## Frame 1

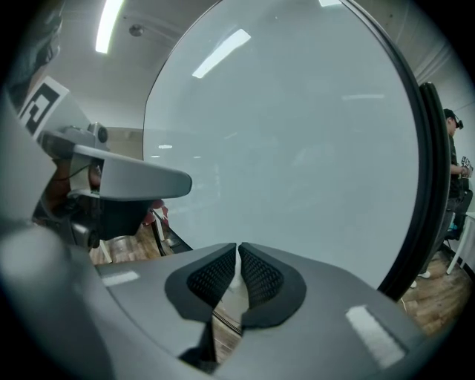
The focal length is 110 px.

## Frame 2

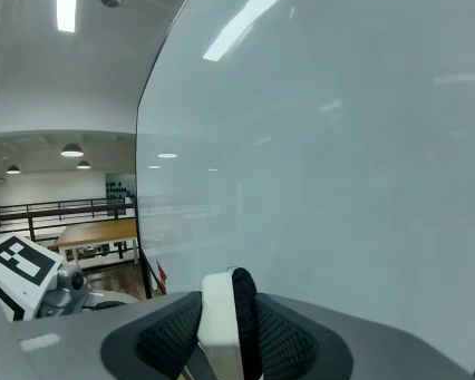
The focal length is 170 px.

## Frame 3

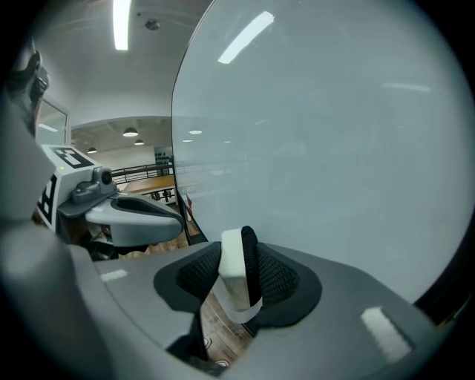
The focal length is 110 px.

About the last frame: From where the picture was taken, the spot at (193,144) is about 31.5 centimetres away.
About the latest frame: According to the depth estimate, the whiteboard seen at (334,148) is 6.2 centimetres from the camera.
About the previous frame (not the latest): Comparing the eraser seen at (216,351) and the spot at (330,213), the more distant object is the spot at (330,213).
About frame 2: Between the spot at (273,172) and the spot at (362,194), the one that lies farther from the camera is the spot at (273,172).
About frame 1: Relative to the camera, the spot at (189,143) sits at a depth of 23.2 centimetres.
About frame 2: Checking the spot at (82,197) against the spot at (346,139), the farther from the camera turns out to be the spot at (82,197).
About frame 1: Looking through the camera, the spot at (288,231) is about 12.3 centimetres away.
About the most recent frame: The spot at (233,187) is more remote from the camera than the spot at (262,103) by 7.2 centimetres.
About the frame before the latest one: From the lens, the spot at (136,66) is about 191.5 centimetres away.
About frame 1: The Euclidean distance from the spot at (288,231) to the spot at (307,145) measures 10.0 centimetres.
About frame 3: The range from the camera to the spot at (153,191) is 135.2 centimetres.
